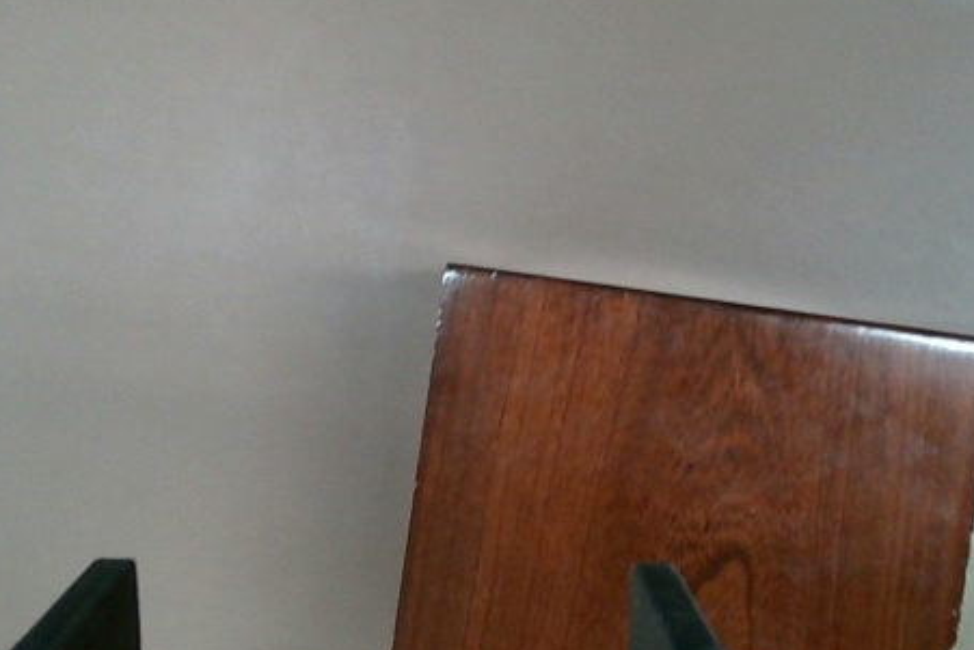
Q: What's the along-axis gap between the gripper tips and the box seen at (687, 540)? Roughly is fine. Write numbers in words.
A: two hundred twenty-seven millimetres
Q: Does reaching the box mean moving the hand left or right?
A: right
